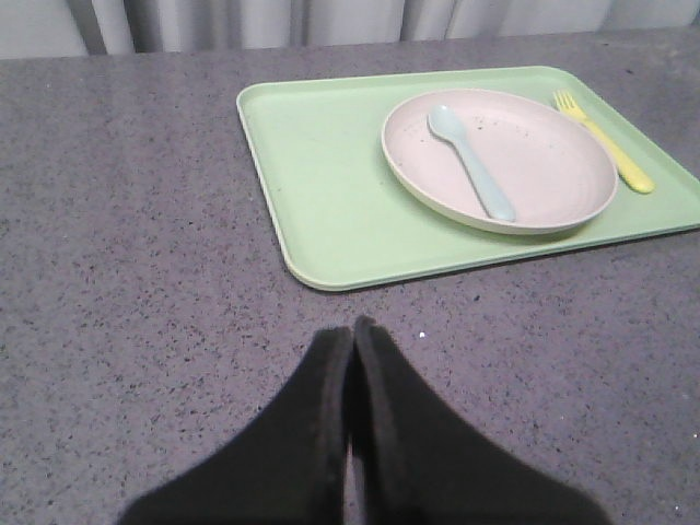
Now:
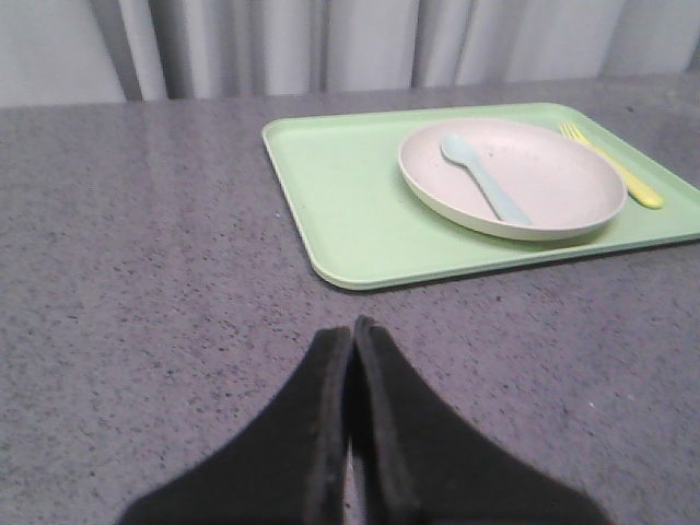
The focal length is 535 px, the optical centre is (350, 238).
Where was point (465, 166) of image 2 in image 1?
[452, 143]
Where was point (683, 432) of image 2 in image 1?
[652, 451]
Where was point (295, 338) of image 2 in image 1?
[265, 346]
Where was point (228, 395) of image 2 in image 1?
[193, 412]
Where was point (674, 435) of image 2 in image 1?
[643, 455]
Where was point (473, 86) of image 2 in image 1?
[466, 41]
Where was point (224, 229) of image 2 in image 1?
[193, 215]
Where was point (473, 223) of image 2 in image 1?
[455, 215]
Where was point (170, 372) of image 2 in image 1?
[132, 386]
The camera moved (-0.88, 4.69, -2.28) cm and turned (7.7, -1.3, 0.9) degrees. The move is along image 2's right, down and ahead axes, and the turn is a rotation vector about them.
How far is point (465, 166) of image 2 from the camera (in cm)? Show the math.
In image 1: (452, 143)
Lens distortion: small
Without the rotation = (452, 143) rotated by (-7.7, 1.3, -0.9) degrees = (462, 214)
Parallax in y = 214 - 166 = 48 px
Pixels from centre = 214 - 238 = -24 px
Depth = (focal length * move down - pixels from centre * move ahead) / parallax = (535 * 4.69 - (-24) * (-2.28)) / 48 = (2509.15 - 54.72) / 48 = 2454.43 / 48 = 51.1 cm
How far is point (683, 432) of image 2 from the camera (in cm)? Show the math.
In image 1: (652, 451)
Lens distortion: small
Without the rotation = (652, 451) rotated by (-7.7, 1.3, -0.9) degrees = (693, 538)
Parallax in y = 538 - 432 = 106 px
Pixels from centre = 538 - 238 = 300 px
Depth = (focal length * move down - pixels from centre * move ahead) / parallax = (535 * 4.69 - 300 * (-2.28)) / 106 = (2509.15 - (-684)) / 106 = 3193.15 / 106 = 30.1 cm
